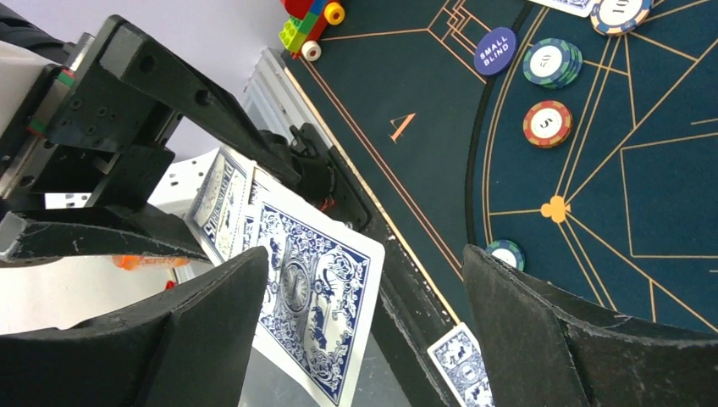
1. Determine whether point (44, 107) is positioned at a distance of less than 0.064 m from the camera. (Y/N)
N
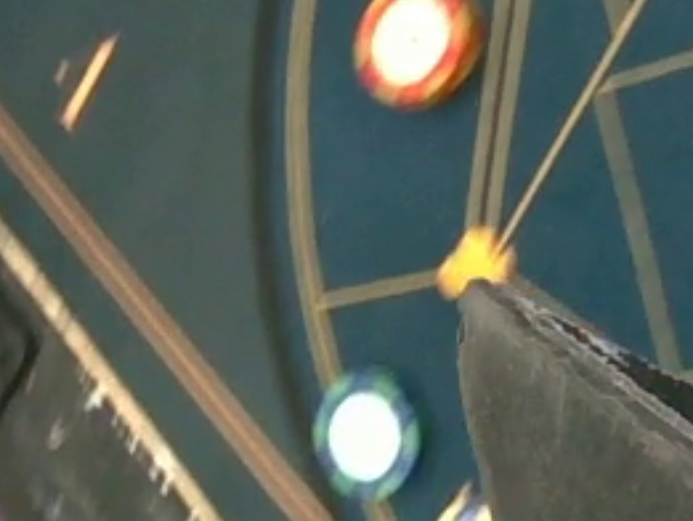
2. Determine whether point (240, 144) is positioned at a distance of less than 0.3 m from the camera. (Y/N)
N
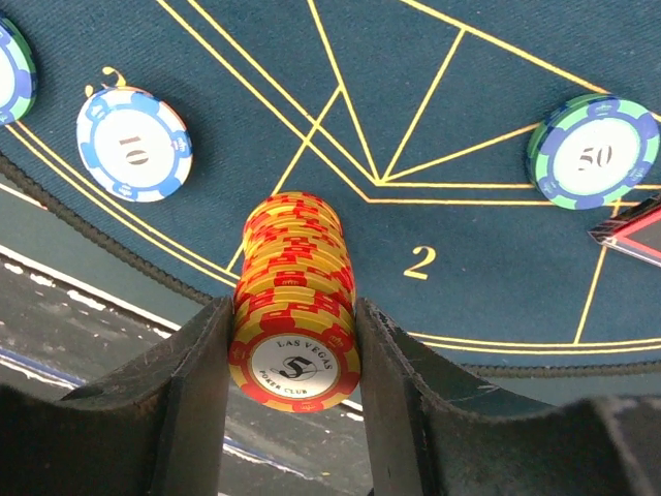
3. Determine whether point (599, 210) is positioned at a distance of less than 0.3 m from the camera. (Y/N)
Y
